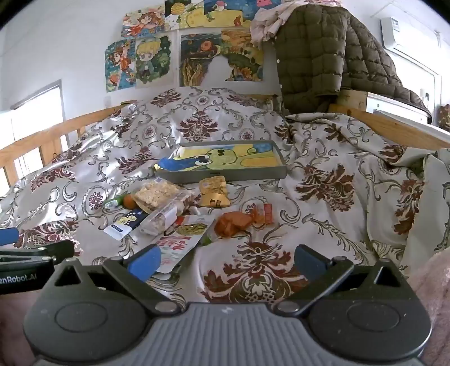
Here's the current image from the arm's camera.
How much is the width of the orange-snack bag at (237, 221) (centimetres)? 4.2cm
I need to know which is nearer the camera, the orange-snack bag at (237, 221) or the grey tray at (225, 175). the orange-snack bag
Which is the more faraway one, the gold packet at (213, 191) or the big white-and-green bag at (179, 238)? the gold packet
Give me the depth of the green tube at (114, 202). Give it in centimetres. 40.8cm
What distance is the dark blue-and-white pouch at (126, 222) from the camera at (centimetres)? 36.2cm
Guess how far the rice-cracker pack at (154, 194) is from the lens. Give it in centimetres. 43.3cm
